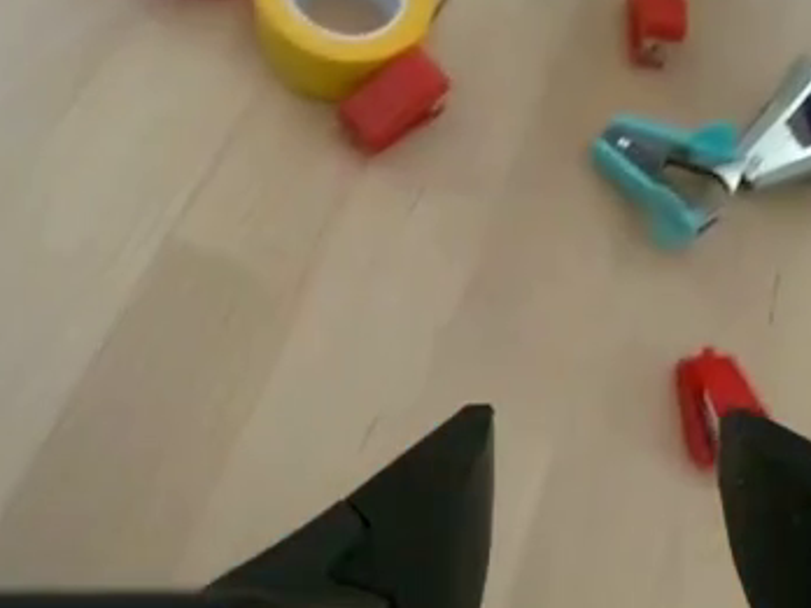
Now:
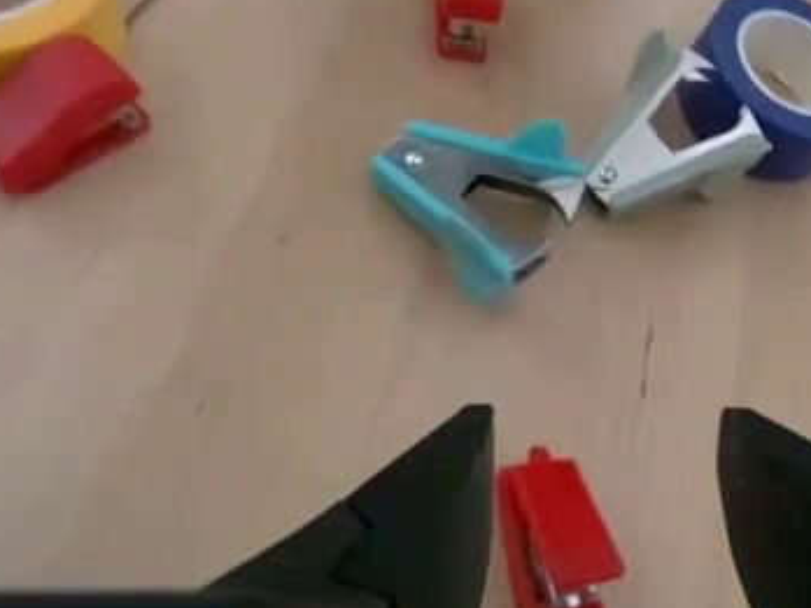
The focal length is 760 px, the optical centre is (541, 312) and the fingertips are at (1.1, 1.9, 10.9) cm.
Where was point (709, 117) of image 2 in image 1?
out of view
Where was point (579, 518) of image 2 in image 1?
[735, 391]
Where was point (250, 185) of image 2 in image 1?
[511, 154]
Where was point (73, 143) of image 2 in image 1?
[407, 123]
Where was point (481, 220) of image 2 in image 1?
[673, 190]
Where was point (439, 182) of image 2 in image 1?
[644, 163]
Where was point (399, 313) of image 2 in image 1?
[609, 253]
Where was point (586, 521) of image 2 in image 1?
[741, 393]
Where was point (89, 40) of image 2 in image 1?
[422, 53]
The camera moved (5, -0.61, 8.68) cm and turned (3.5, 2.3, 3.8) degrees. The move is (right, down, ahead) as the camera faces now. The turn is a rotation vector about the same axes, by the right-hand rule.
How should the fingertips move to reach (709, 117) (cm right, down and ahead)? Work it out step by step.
Match in image 1: out of view, so can't triangulate
Depth by eye ≈ 23.6 cm
Right of the camera = (x - centre x) · depth / focal length = (709 - 541) · 23.6 / 760 = 5.2 cm
Down from the camera = (y - centre y) · depth / focal length = (117 - 312) · 23.6 / 760 = -6.1 cm
From the fingertips = (right, down, depth) - fingertips = (5.2, -6.1, 23.6) - (1.1, 1.9, 10.9) = (4.1, -8.0, 12.7) cm
Is that point where the fingertips would close? no
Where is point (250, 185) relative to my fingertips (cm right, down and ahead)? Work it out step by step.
Match in image 1: (511, 154)
Lens distortion: small
With the camera's turn undone = (511, 154) rotated by (-3.5, -2.3, -3.8) degrees = (472, 205)
Parallax in x = 472 - 250 = 222 px
Pixels from centre = 472 - 541 = -69 px
Depth = (focal length · move right - pixels from centre · move ahead) / parallax = (760 · 5 - (-69) · 8.68) / 222 = (3800 - (-598.92)) / 222 = 4398.92 / 222 = 19.8 cm
Right of the camera = (x - centre x) · depth / focal length = (250 - 541) · 19.8 / 760 = -7.6 cm
Down from the camera = (y - centre y) · depth / focal length = (185 - 312) · 19.8 / 760 = -3.3 cm
From the fingertips = (right, down, depth) - fingertips = (-7.6, -3.3, 19.8) - (1.1, 1.9, 10.9) = (-8.7, -5.2, 8.9) cm
Is that point where the fingertips would close? no
